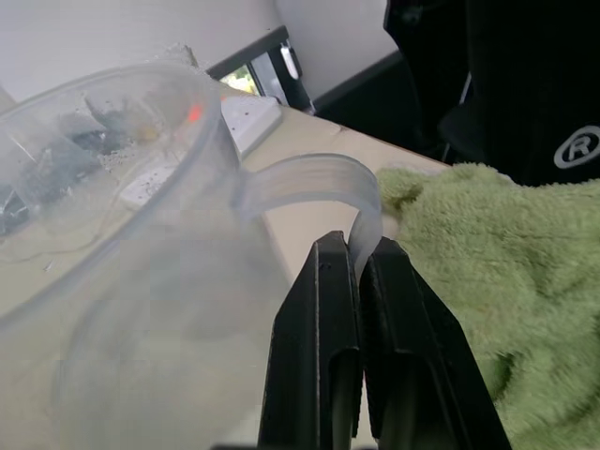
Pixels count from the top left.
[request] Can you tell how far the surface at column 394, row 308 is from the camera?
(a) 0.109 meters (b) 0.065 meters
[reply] b
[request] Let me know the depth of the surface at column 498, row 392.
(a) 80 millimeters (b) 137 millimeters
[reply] b
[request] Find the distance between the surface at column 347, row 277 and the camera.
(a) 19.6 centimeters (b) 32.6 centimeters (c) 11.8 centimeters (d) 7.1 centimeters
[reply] d
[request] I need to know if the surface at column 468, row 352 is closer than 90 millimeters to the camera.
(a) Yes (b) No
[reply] a
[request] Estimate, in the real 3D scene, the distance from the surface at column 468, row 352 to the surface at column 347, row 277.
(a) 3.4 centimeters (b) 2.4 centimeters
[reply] b
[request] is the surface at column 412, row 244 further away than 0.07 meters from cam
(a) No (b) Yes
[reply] b
